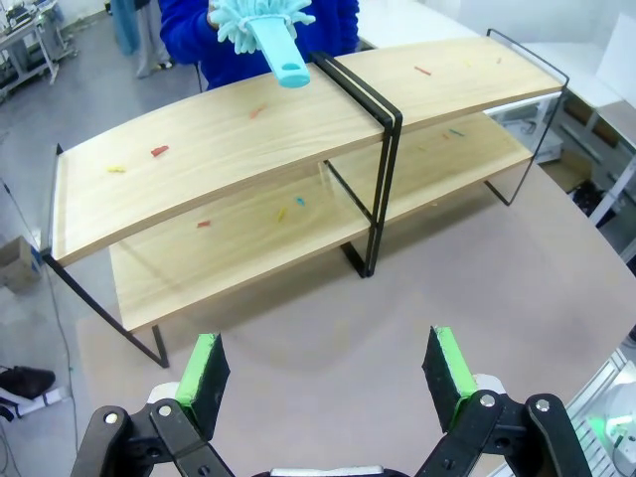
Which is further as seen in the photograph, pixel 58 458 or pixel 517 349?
pixel 58 458

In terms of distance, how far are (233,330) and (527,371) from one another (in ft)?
1.79

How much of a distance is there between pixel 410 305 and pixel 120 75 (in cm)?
344.7

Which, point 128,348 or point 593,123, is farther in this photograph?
point 593,123

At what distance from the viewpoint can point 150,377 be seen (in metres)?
0.56

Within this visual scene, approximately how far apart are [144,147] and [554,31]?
2.75 m

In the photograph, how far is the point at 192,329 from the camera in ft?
2.02

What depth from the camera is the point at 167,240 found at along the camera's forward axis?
0.53 m

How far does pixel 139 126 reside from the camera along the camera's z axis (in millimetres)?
415

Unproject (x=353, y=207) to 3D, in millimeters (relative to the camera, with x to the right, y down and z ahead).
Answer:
(54, -58, 569)

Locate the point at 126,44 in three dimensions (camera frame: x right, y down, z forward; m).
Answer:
(-1.833, -1.901, 2.721)

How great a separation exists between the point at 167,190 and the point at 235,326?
34.0 cm

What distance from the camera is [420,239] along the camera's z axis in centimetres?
72.3

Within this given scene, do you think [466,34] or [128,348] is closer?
[128,348]

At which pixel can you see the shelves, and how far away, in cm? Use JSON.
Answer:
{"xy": [219, 140], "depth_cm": 39.1}

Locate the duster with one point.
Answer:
[262, 26]

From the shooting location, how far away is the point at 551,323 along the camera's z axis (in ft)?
2.00

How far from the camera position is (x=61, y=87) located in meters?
2.84

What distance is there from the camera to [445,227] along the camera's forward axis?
741 millimetres
